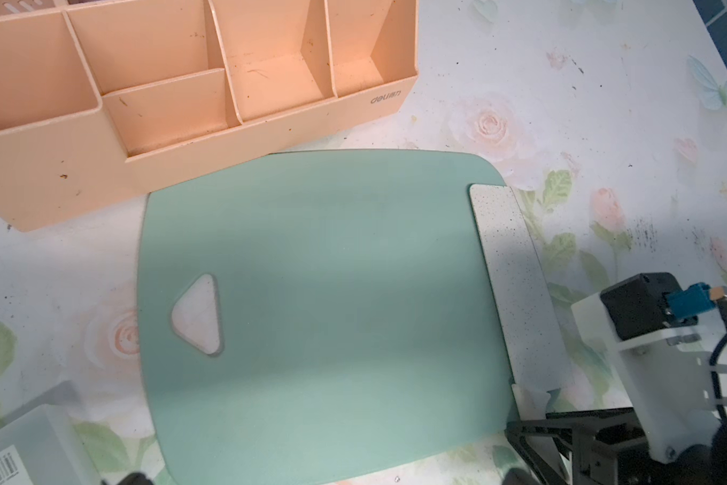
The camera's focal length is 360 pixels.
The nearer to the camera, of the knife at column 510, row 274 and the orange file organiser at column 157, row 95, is the orange file organiser.
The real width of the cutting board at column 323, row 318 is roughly 290 mm.
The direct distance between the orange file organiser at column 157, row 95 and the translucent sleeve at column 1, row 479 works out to 226 mm.
